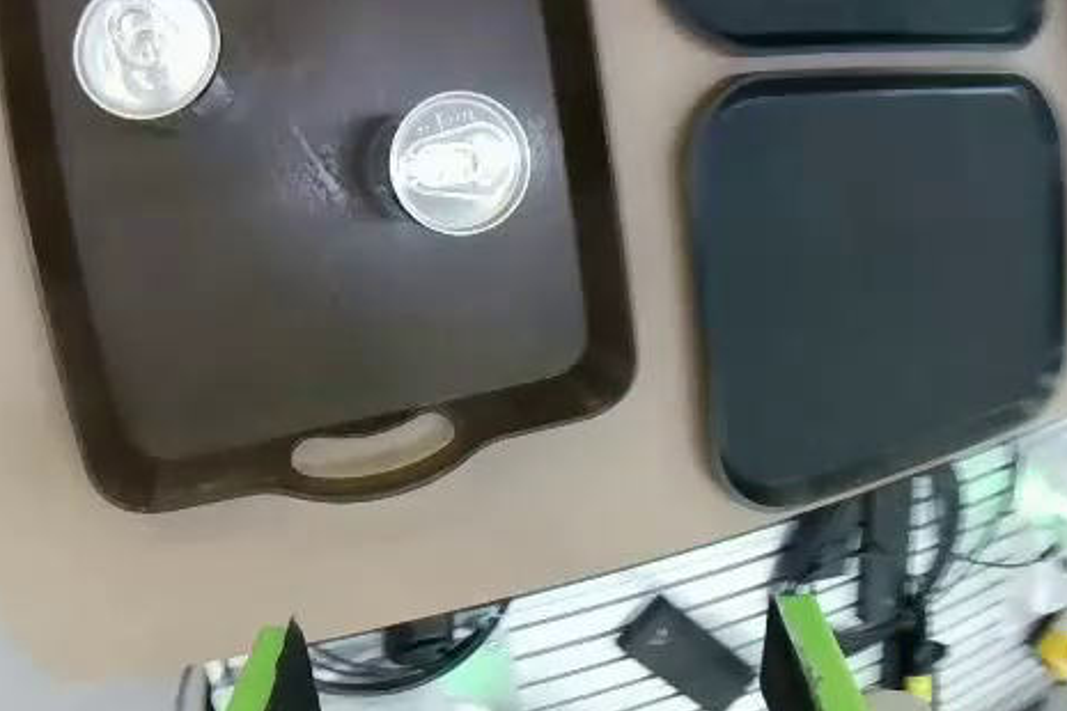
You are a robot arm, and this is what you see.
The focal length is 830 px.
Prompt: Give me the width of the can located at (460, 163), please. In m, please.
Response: Around 0.052 m

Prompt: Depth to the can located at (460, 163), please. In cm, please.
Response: Around 28.6 cm

